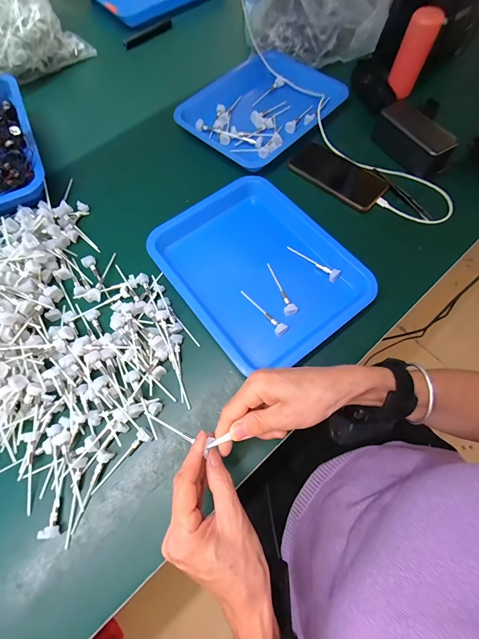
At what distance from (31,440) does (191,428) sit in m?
0.185

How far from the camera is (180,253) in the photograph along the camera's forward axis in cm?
46.1

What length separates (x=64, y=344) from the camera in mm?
379

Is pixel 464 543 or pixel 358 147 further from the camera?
pixel 358 147

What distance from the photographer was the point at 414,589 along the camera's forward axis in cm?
20.1

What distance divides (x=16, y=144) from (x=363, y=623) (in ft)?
2.446

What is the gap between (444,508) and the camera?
0.223 meters

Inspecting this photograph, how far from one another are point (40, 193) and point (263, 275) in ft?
1.284

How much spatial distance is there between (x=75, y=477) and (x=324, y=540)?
30.7 centimetres

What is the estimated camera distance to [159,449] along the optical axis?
1.134ft

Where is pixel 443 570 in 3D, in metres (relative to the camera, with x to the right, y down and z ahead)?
(0.139, 0.171, 0.197)

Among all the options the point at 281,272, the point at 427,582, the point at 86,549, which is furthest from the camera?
the point at 281,272

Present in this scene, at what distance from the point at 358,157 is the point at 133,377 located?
1.832 ft

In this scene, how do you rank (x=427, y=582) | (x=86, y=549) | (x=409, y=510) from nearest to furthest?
1. (x=427, y=582)
2. (x=409, y=510)
3. (x=86, y=549)

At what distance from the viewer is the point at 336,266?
0.423 m

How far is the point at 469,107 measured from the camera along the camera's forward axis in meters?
0.707

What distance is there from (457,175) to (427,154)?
6.1cm

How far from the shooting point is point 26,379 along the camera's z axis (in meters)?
0.346

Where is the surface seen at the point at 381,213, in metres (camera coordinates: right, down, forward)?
(0.232, -0.174, 0.474)

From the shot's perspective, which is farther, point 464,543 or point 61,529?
point 61,529

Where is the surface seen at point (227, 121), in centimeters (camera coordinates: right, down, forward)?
(-2.2, -37.6, 54.9)

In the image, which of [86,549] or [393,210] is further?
[393,210]

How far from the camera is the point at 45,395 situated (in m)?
0.363
